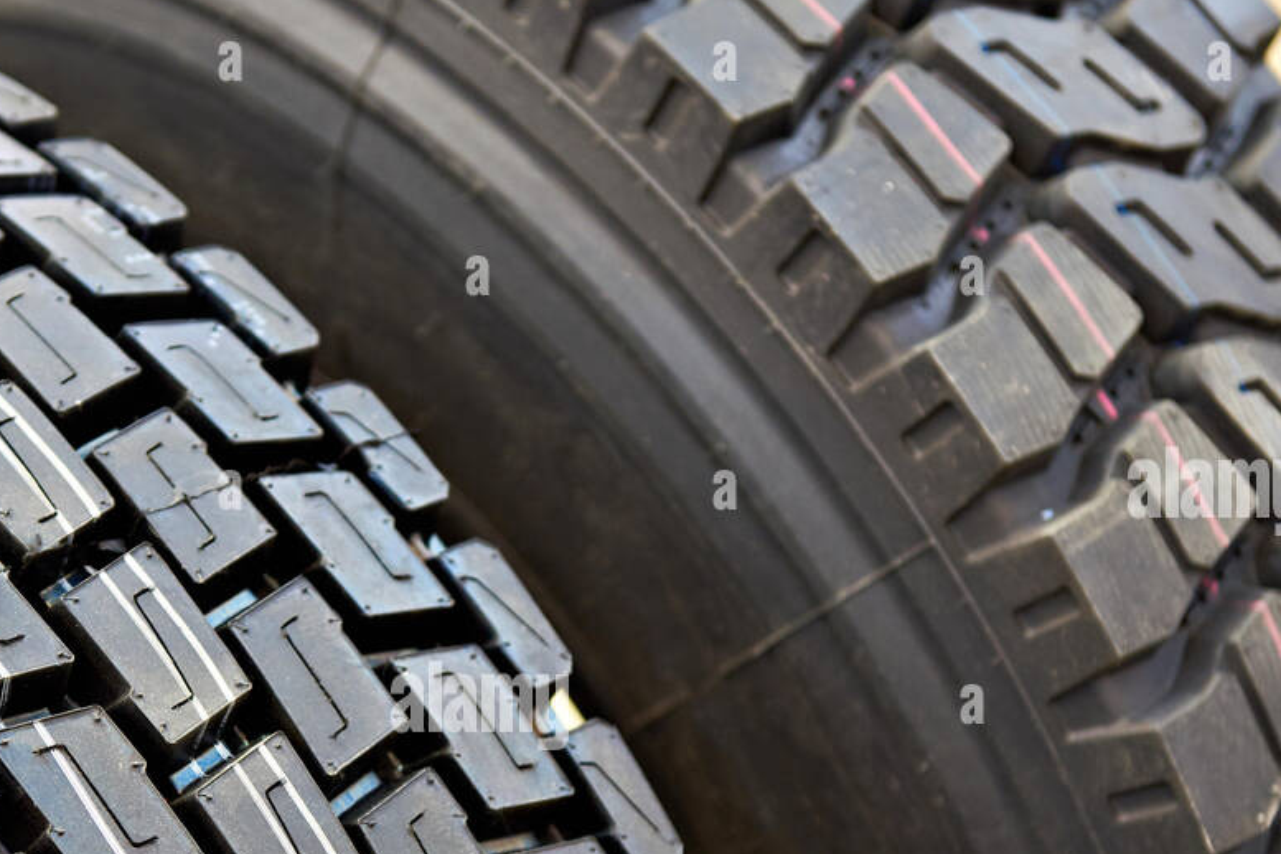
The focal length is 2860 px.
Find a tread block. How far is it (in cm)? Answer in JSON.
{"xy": [1059, 86], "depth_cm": 70.5}
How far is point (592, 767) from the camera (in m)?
0.660
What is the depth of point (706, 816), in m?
0.721
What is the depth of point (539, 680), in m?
0.666
